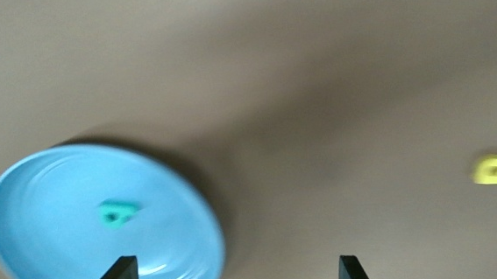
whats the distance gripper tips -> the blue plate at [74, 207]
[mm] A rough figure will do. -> 203 millimeters
